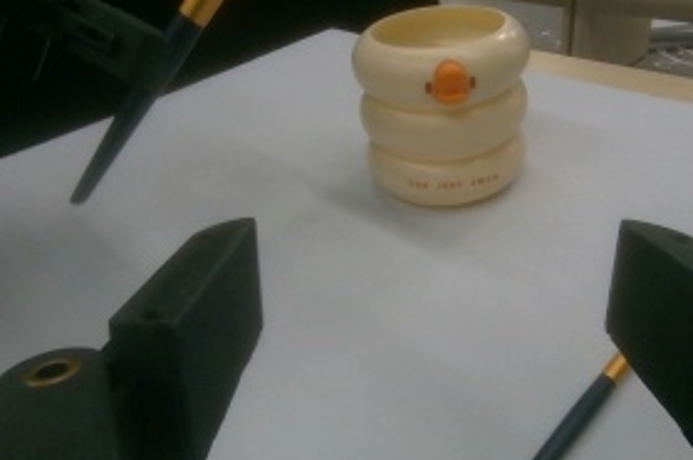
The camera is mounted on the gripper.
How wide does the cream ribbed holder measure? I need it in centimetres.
Approximately 9.5 centimeters.
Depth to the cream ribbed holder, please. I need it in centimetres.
Approximately 27.6 centimeters.
